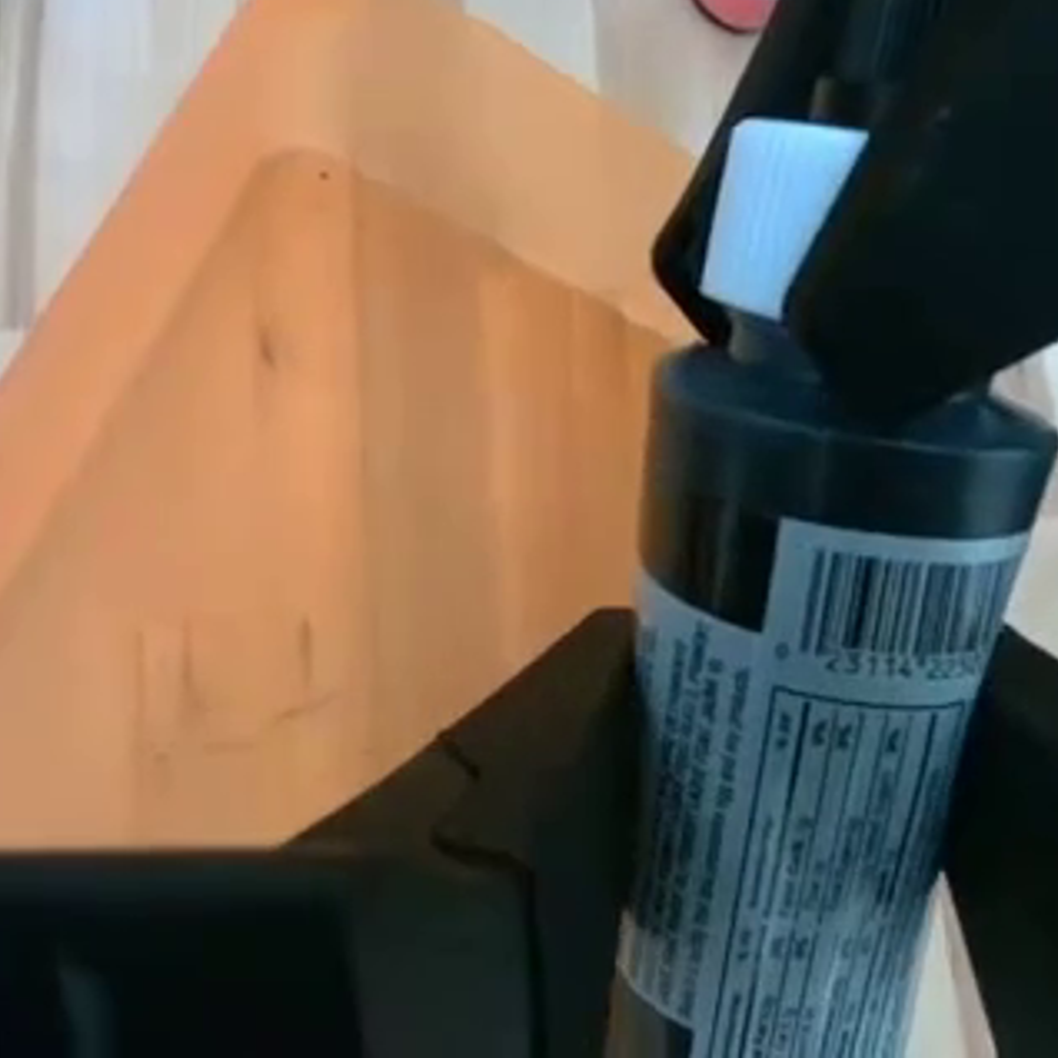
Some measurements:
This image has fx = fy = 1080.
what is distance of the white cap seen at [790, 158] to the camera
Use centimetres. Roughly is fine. 8 cm.
